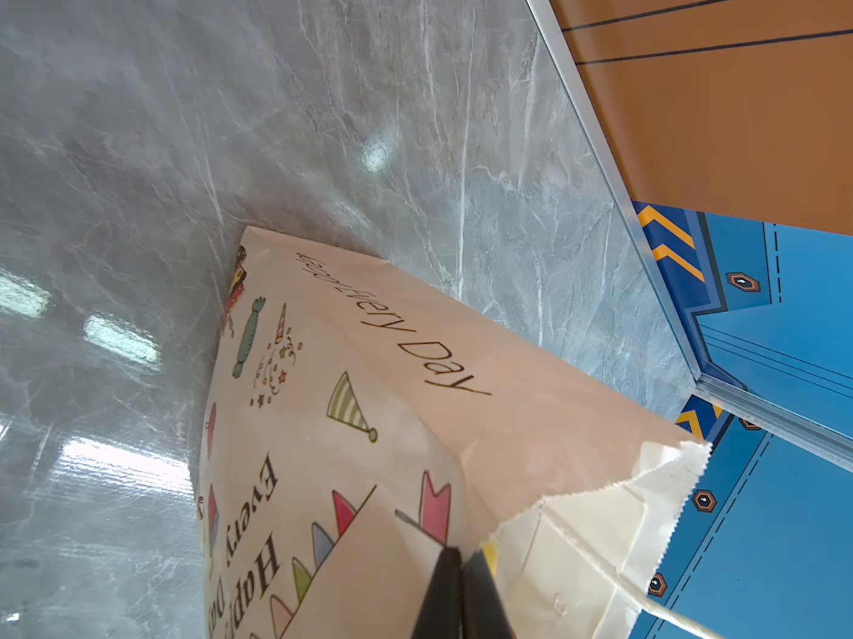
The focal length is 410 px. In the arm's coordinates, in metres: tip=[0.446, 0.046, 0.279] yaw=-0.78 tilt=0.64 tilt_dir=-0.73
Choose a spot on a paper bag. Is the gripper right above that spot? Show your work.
Paper bag: pixel (401, 433)
Going straight down, the gripper lands at: (428, 522)
Error right in the image ≈ 0.004 m
Error up in the image ≈ 0.013 m
Image right, in the arm's axes = (cos(yaw), sin(yaw)) = (cos(-0.78), sin(-0.78)) = (0.711, -0.703)
Image up, in the arm's axes = (-sin(yaw), cos(yaw)) = (0.703, 0.711)
Move = error right · image right + error up · image up = 0.004 · (0.711, -0.703) + 0.013 · (0.703, 0.711) = (0.012, 0.006) m
Target = tip + move = (0.446, 0.046) + (0.012, 0.006) = (0.458, 0.052) m
Distance to move = √(0.012² + 0.006²) = 0.013 m
Lined up (within 0.02 m)? 0.013 < 0.02, so yes
